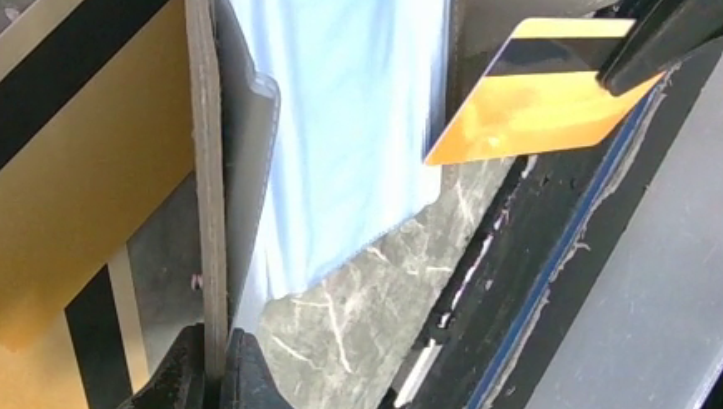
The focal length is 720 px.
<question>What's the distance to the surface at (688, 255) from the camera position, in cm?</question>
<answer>49.0</answer>
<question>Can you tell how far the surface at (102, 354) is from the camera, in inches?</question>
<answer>6.6</answer>
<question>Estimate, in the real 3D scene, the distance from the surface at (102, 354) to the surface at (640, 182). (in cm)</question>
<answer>29.1</answer>
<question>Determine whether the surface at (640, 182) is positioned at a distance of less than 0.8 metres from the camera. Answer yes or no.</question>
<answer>yes</answer>
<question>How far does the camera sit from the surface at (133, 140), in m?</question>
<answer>0.156</answer>
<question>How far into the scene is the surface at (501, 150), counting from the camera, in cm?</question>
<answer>23.6</answer>
